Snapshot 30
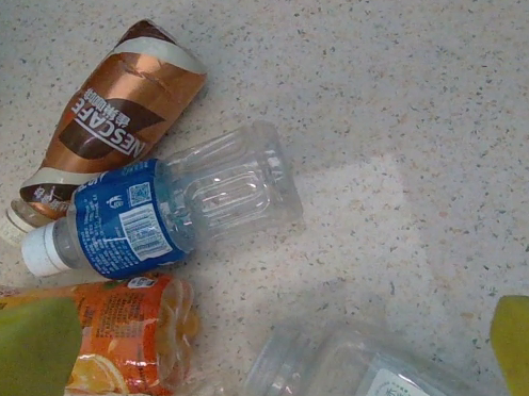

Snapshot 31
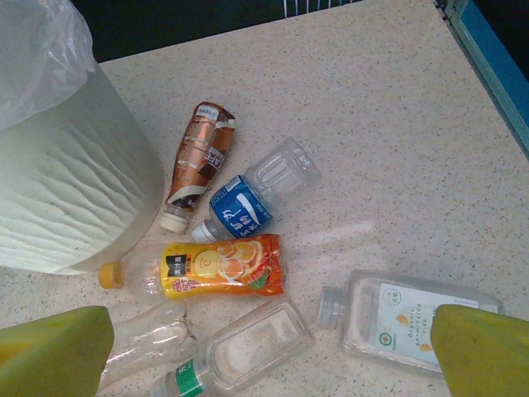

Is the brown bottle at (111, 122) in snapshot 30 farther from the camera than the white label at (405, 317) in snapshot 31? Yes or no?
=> No.
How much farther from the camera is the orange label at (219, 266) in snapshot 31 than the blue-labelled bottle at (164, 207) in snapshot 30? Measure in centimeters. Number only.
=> 10.4
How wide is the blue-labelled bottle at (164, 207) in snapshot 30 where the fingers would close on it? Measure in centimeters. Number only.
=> 6.1
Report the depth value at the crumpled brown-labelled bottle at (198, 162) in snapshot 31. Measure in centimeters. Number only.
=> 38.8
